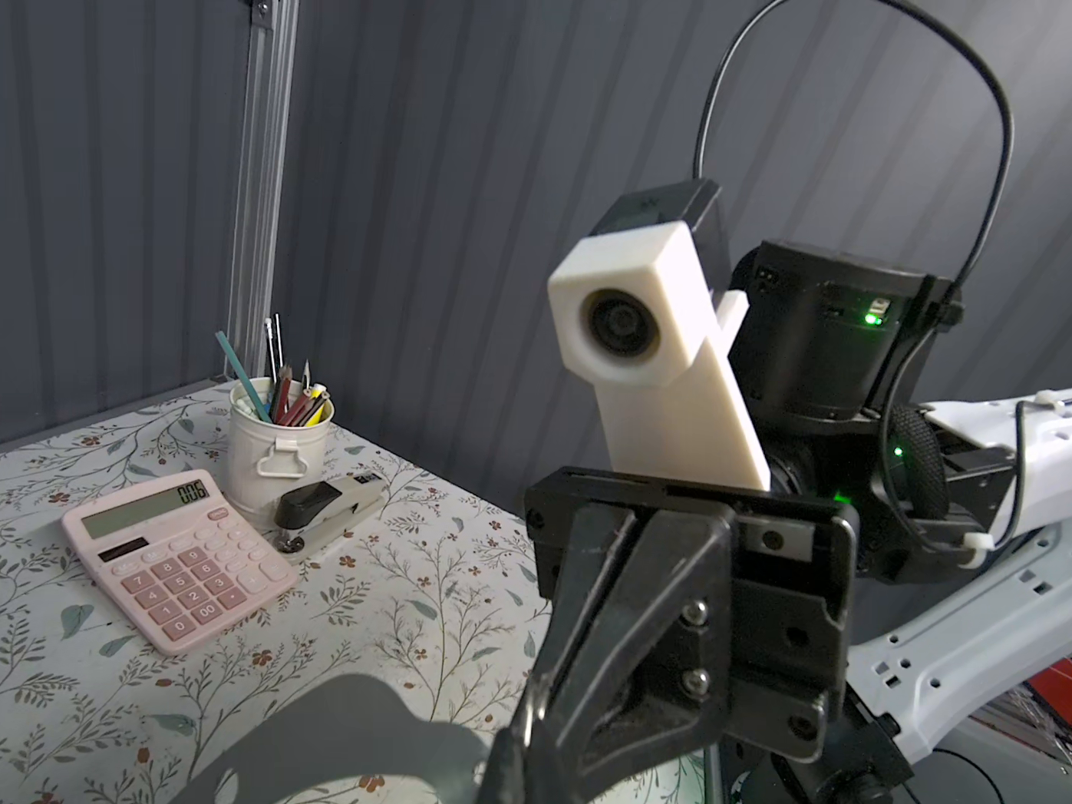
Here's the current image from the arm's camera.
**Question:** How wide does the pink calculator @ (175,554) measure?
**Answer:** I'd estimate 150 mm.

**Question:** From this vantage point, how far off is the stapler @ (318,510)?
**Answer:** Maybe 491 mm.

